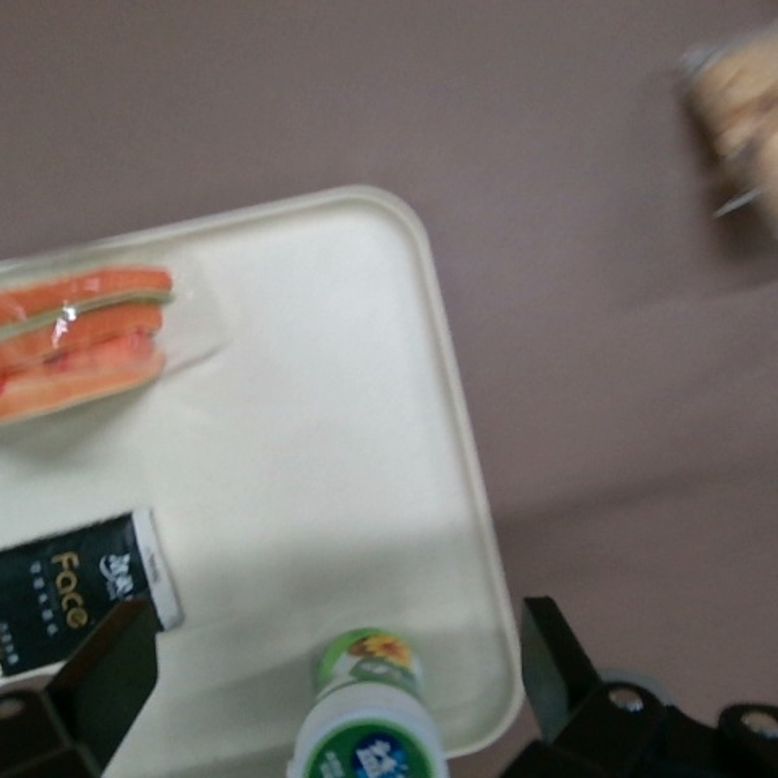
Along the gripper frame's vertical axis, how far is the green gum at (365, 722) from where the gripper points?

In the gripper frame, the vertical correction needed to align with the green gum at (365, 722) is 6.8 cm down.

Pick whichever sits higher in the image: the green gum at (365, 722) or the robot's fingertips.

The robot's fingertips are higher in the image.

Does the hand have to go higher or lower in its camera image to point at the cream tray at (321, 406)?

In my own camera frame, to point at the cream tray at (321, 406) I have to go up.

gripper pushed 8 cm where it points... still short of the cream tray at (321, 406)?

yep

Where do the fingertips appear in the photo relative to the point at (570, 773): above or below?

The fingertips appear above the point at (570, 773) in the photo.

